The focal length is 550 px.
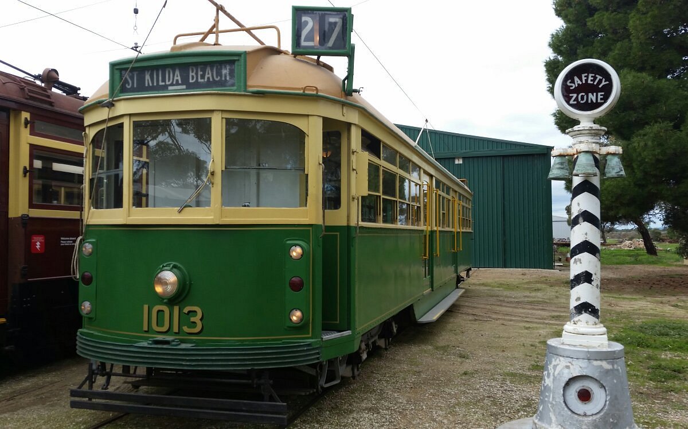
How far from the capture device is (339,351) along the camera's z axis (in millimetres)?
4578

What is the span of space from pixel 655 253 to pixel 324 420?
1214 inches

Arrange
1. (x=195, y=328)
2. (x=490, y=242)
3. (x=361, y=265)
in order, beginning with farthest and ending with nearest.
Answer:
(x=490, y=242) > (x=361, y=265) > (x=195, y=328)

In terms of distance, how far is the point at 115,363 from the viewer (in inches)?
163

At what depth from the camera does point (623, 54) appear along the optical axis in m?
15.6

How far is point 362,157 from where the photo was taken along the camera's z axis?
15.9 feet

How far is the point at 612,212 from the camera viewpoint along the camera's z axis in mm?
15773

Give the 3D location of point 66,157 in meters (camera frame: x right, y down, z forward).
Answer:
(-3.33, -0.68, 6.62)

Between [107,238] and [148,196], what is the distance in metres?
0.49

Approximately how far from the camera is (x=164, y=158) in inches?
173

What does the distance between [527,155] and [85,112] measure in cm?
1891

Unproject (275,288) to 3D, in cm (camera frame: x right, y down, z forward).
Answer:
(-52, 56, 423)

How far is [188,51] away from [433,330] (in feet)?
21.1

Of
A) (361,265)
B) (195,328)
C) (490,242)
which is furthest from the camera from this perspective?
(490,242)

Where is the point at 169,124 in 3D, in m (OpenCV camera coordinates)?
(-1.38, -0.71, 4.36)

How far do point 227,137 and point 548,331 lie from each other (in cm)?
698

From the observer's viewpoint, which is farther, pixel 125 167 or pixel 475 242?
pixel 475 242

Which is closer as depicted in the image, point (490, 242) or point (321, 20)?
point (321, 20)

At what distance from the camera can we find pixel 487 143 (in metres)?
22.0

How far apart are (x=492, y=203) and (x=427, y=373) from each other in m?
16.3

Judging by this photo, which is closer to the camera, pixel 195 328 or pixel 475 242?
pixel 195 328

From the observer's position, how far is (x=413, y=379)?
6125mm

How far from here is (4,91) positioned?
5855 mm
